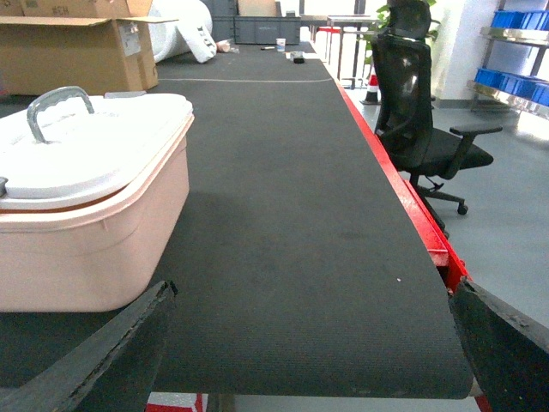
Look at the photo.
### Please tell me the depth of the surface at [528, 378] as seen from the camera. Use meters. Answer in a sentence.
The z-distance from the camera to the surface at [528, 378] is 0.071 meters.

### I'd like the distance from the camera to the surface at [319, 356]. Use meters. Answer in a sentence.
The range from the camera to the surface at [319, 356] is 0.343 meters.

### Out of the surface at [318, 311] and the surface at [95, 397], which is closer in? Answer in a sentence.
Between the surface at [318, 311] and the surface at [95, 397], the one more in the foreground is the surface at [95, 397].

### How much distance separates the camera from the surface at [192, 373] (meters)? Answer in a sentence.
The distance from the camera to the surface at [192, 373] comes out to 0.333 meters.

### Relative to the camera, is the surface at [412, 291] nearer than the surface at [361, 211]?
yep

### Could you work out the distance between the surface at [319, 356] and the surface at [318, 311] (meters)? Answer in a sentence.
As the crow flies, the surface at [319, 356] to the surface at [318, 311] is 0.050 meters.

